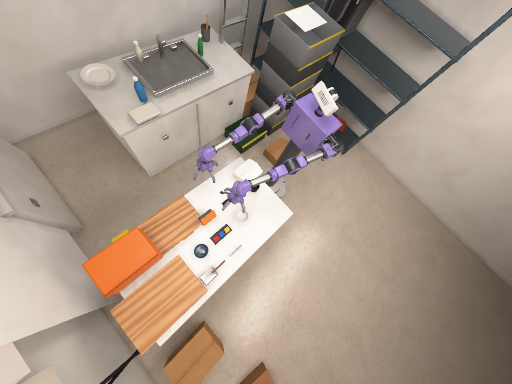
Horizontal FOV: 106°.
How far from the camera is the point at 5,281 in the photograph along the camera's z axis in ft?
3.214

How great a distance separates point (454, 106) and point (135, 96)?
343.9 centimetres

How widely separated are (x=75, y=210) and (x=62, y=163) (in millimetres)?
605

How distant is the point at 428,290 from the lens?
8.798 feet

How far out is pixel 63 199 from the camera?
208.7 cm

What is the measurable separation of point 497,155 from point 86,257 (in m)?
4.552

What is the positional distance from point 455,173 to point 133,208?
13.698 feet

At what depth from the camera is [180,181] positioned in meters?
2.440

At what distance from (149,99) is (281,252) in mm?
2142

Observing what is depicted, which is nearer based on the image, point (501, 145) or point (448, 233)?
point (501, 145)

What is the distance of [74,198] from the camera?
6.935 ft

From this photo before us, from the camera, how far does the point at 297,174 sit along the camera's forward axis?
9.405ft

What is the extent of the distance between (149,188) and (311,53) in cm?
228.5

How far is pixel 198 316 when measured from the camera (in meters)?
1.992

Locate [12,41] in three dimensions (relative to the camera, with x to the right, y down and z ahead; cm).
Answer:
(-203.5, -125.8, 161.7)

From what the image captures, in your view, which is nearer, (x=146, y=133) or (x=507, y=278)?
(x=146, y=133)

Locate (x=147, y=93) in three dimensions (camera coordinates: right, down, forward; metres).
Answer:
(-0.984, -0.893, 1.755)

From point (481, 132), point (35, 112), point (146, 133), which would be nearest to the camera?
point (146, 133)

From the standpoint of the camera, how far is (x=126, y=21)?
2.044 m

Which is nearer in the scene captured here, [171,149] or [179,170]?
[171,149]

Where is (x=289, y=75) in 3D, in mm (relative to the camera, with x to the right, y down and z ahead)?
(361, -1255, 2085)

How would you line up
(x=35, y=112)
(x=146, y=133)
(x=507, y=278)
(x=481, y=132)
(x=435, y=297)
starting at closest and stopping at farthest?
(x=146, y=133) → (x=35, y=112) → (x=481, y=132) → (x=435, y=297) → (x=507, y=278)

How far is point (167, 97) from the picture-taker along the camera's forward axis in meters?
1.788
